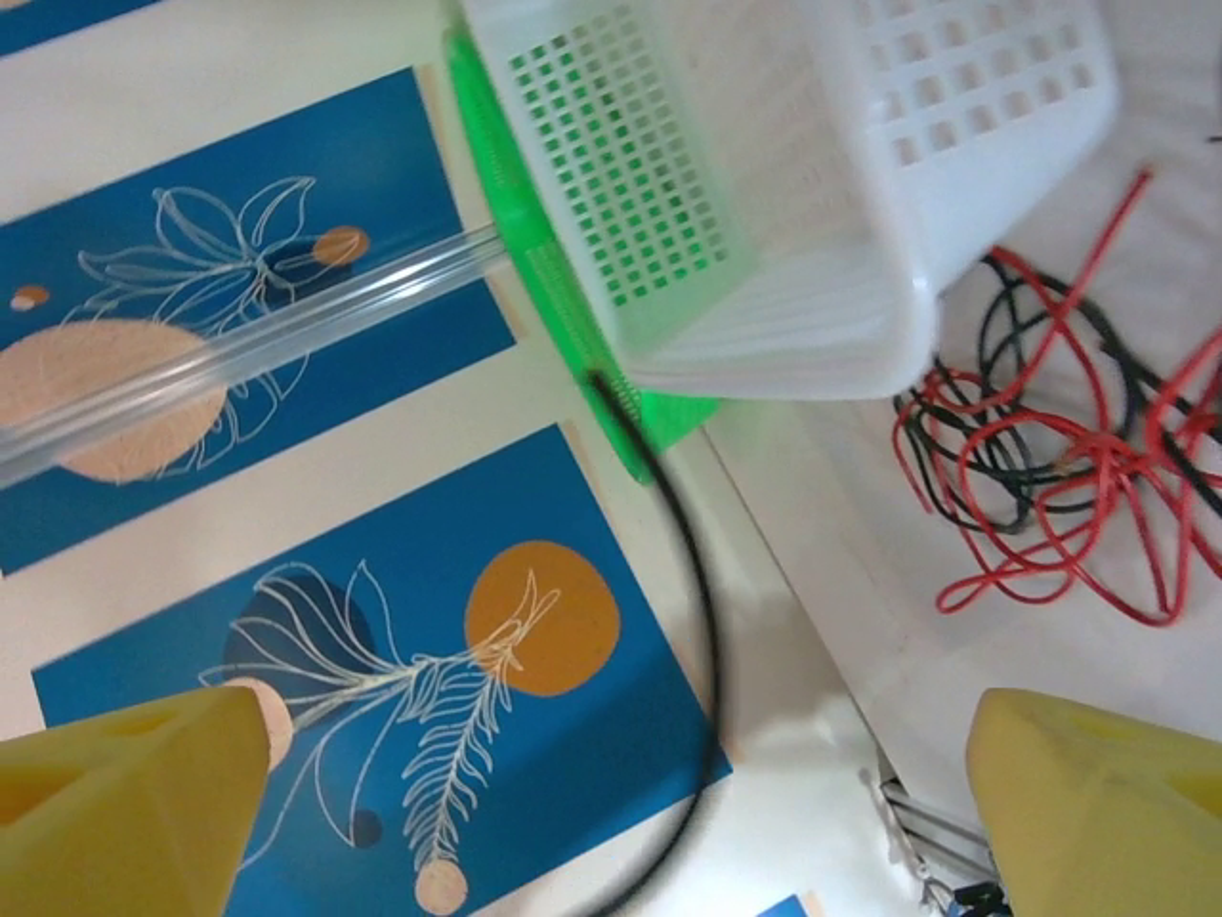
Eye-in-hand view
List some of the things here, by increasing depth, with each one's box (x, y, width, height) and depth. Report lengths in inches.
red wire: [892, 170, 330, 457], 9.8 in
black wire: [894, 256, 328, 279], 12.2 in
white plastic basket: [464, 0, 655, 397], 17.2 in
green plastic basket: [447, 29, 271, 452], 30.8 in
clear plastic tube: [0, 227, 506, 262], 33.6 in

